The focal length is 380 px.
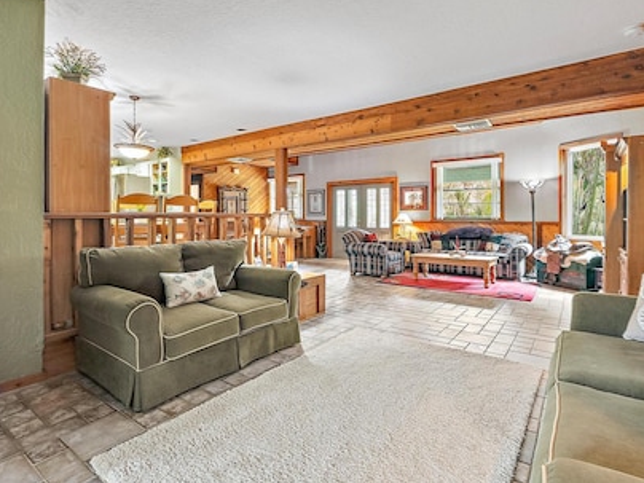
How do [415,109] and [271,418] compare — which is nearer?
[271,418]

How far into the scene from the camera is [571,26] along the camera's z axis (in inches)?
116

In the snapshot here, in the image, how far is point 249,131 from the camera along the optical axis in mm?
6431

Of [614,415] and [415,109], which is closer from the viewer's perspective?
[614,415]

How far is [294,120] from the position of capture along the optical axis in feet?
18.7

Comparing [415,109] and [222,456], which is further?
[415,109]

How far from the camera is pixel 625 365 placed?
70.4 inches

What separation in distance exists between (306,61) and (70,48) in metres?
1.98

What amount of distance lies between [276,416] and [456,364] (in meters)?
1.52

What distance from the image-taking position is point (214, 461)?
5.98 feet

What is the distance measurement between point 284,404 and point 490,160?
750 centimetres

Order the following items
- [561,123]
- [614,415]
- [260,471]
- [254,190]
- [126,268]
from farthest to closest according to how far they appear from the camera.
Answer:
[254,190] > [561,123] > [126,268] > [260,471] > [614,415]

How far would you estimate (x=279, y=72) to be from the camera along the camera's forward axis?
3.73 metres

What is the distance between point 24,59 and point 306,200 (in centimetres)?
838

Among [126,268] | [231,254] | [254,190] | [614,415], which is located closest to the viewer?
[614,415]

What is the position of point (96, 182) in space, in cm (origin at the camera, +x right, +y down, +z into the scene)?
(-184, -49, 295)

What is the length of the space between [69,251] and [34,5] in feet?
5.72

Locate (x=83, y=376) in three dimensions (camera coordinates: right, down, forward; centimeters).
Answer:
(-172, 96, 269)

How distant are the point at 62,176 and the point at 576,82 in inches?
181

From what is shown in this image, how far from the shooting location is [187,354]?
2.42 meters

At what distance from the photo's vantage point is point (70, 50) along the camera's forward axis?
2809 mm

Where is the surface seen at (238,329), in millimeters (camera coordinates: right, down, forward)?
(-620, 622, 2756)

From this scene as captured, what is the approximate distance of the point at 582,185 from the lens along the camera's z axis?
7.16m
